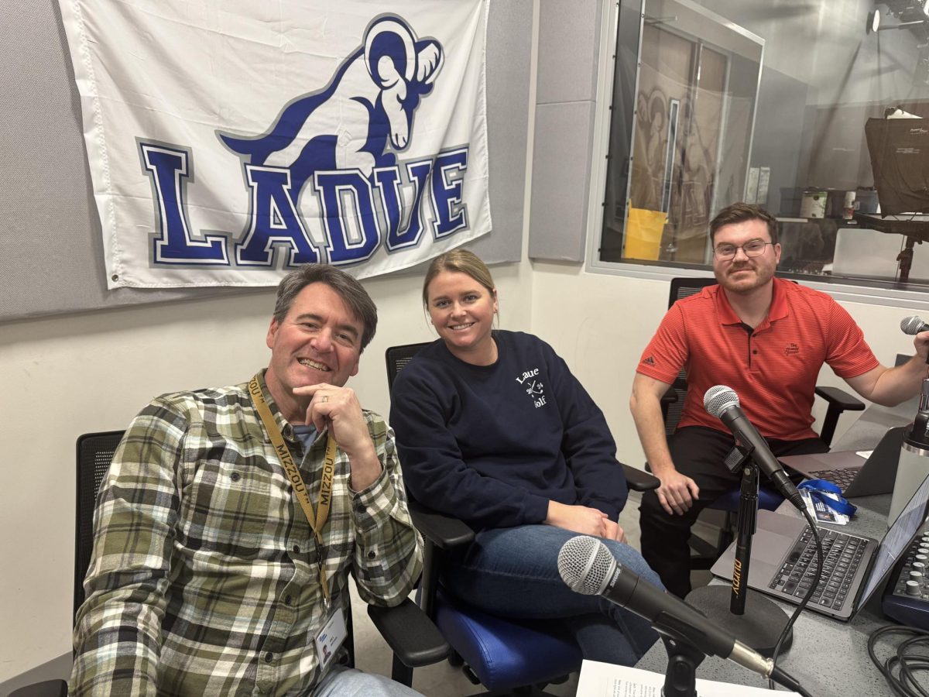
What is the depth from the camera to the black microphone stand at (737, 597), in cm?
96.7
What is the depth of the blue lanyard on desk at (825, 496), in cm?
136.2
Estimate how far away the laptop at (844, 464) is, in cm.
140.9
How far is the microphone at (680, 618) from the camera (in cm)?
67.0
